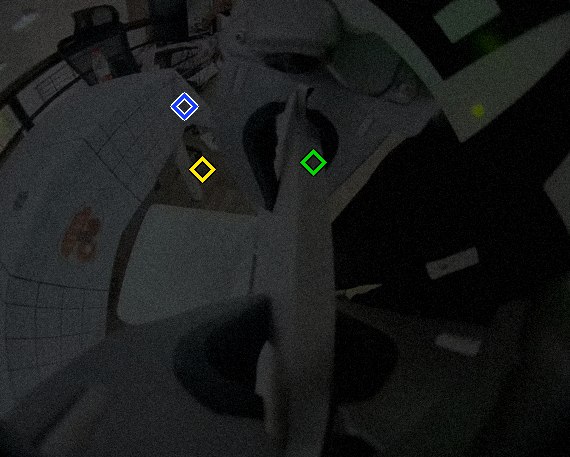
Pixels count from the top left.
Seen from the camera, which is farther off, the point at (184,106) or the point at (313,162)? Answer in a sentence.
Seen from the camera, of the point at (184,106) and the point at (313,162) the further one is the point at (184,106).
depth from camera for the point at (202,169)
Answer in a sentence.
The camera depth at the point at (202,169) is 104.0cm.
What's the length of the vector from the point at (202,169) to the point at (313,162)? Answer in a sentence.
The straight-line distance between the point at (202,169) and the point at (313,162) is 119.2cm.
